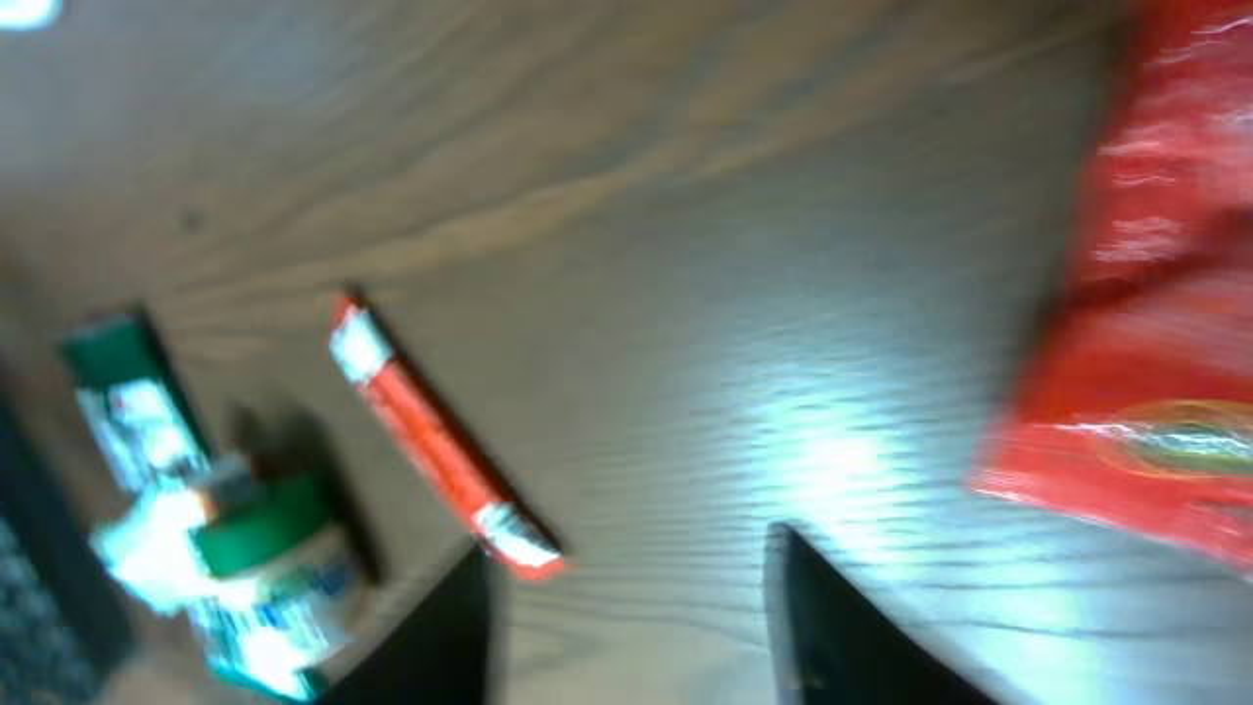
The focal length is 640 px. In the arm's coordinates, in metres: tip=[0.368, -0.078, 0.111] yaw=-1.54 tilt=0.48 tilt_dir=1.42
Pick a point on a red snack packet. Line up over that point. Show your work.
Red snack packet: at (1120, 449)
Going straight down, the gripper lands at: (805, 343)
Offset right in the image ≈ 0.079 m
Offset up in the image ≈ -0.006 m
Image right, in the arm's axes = (cos(yaw), sin(yaw)) = (cos(-1.54), sin(-1.54)) = (0.031, -1.000)
Image up, in the arm's axes = (-sin(yaw), cos(yaw)) = (1.000, 0.031)
Move = offset right · image right + offset up · image up = 0.079 · (0.031, -1.000) + (-0.006) · (1.000, 0.031) = (-0.004, -0.079) m
Target = tip + move = (0.368, -0.078) + (-0.004, -0.079) = (0.364, -0.157) m
Distance to move = √((-0.004)² + (-0.079)²) = 0.079 m
Already lined up (within 0.02 m)? 0.079 ≥ 0.02, so no
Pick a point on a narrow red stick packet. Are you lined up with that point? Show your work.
Narrow red stick packet: at (472, 490)
Going straight down, the gripper lands at: (805, 343)
Offset right in the image ≈ -0.136 m
Offset up in the image ≈ -0.090 m
Image right, in the arm's axes = (cos(yaw), sin(yaw)) = (cos(-1.54), sin(-1.54)) = (0.031, -1.000)
Image up, in the arm's axes = (-sin(yaw), cos(yaw)) = (1.000, 0.031)
Move = offset right · image right + offset up · image up = -0.136 · (0.031, -1.000) + (-0.090) · (1.000, 0.031) = (-0.094, 0.133) m
Target = tip + move = (0.368, -0.078) + (-0.094, 0.133) = (0.274, 0.055) m
Distance to move = √((-0.094)² + 0.133²) = 0.163 m
Lined up (within 0.02 m)? 0.163 ≥ 0.02, so no
